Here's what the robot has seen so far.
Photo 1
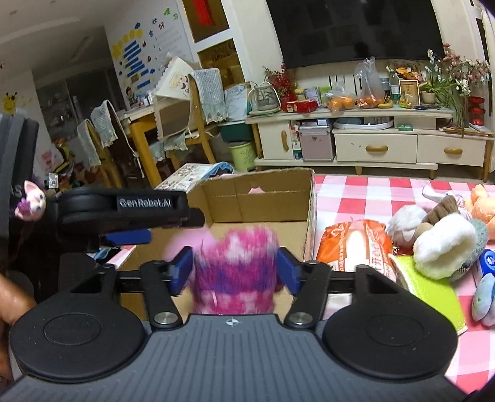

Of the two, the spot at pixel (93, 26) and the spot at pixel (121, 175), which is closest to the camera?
The spot at pixel (121, 175), it seems.

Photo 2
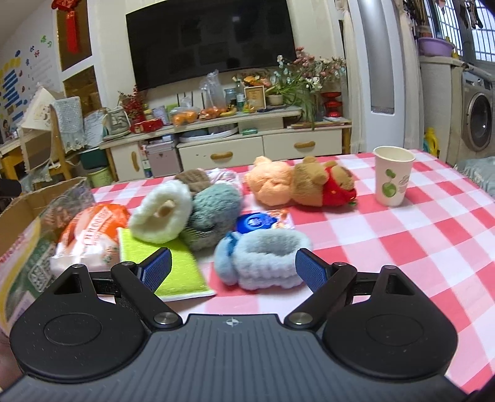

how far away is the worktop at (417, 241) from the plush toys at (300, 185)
Roughly 0.6 feet in a straight line.

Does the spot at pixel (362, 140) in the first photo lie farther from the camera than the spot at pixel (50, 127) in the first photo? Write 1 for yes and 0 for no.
0

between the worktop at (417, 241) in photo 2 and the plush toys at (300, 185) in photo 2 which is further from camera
The plush toys are the farther one.

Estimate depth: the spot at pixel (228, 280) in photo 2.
The spot at pixel (228, 280) in photo 2 sits about 0.7 feet away.

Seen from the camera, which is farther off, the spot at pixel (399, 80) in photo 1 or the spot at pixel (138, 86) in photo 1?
The spot at pixel (138, 86) in photo 1.

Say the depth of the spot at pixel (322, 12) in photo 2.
3.8 feet.

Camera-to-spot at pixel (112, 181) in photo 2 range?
Looks like 5.2 feet.

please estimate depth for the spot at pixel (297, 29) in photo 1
It's about 3.8 feet away.

